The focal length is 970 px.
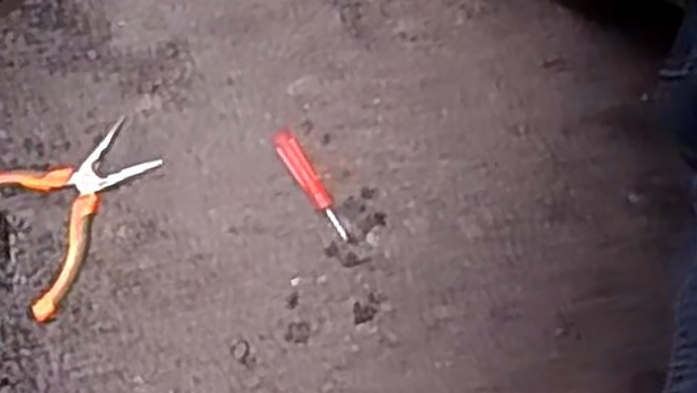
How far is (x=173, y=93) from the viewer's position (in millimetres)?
723

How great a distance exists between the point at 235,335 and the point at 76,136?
7.50 inches

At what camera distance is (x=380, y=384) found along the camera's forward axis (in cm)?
68.7

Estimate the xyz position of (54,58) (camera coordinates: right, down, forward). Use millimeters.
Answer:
(-223, -104, 725)

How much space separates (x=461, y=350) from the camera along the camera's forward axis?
27.24 inches

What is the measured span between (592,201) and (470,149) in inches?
3.79

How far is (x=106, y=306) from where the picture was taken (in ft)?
2.28

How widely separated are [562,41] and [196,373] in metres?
0.37

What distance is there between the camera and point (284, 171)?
714 mm

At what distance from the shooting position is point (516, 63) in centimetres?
73.2

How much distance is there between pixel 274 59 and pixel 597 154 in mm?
250

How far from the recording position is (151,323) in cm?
69.5

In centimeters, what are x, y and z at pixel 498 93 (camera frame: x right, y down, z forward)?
(11.2, -7.7, 72.8)

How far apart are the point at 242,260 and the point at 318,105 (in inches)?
5.07

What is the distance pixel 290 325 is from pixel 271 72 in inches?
7.44

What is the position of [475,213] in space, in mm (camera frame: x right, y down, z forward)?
(93, 12, 712)

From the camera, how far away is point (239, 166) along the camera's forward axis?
2.347ft

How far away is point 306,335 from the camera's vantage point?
0.69m
